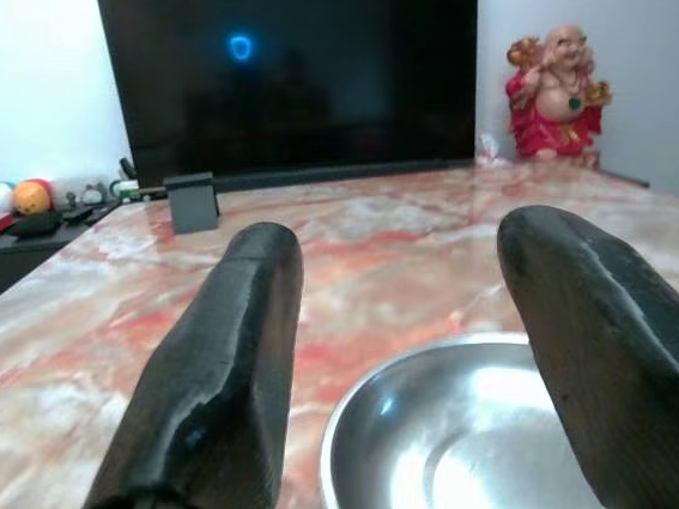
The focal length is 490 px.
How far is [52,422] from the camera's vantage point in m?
0.32

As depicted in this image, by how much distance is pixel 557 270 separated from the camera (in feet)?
0.25

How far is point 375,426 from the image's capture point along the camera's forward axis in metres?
0.26

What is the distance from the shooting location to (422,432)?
269 millimetres

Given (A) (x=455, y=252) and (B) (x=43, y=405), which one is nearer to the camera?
(B) (x=43, y=405)

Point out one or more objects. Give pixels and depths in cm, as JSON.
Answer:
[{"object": "bowl", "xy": [468, 447], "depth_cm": 26.3}]

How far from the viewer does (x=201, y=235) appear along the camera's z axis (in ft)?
2.21

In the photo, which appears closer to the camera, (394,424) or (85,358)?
(394,424)

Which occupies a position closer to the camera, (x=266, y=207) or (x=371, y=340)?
(x=371, y=340)

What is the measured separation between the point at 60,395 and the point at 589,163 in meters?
1.50

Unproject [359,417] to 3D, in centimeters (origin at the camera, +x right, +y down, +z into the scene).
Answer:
(1.1, 8.7, 25.8)

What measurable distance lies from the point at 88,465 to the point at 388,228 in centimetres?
44.3

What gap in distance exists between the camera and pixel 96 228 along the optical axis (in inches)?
29.60

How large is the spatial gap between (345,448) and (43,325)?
356mm

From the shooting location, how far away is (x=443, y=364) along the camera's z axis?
29.8cm

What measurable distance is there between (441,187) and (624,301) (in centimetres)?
78.0

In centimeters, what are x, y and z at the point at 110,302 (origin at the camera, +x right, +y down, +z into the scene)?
(-23.1, 4.8, 49.0)

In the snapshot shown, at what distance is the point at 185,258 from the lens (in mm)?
590
